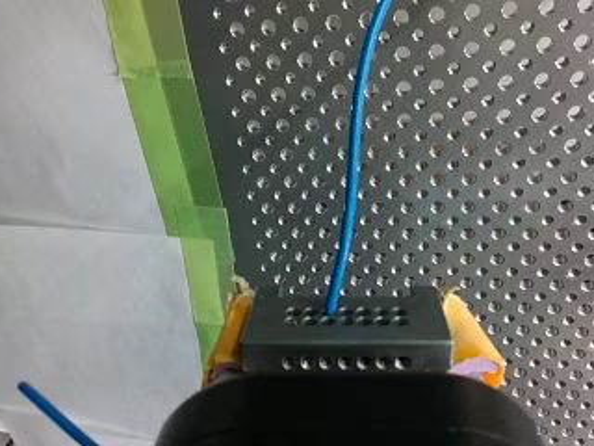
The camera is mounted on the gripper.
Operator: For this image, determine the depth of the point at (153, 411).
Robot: 54.5 centimetres
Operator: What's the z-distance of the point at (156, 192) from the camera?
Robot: 41.8 centimetres
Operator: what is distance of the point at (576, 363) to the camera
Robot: 40.2 centimetres
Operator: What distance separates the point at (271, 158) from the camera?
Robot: 38.3 centimetres
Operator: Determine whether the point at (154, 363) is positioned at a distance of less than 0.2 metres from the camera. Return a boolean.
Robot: False
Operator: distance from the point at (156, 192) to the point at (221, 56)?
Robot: 11.5 centimetres
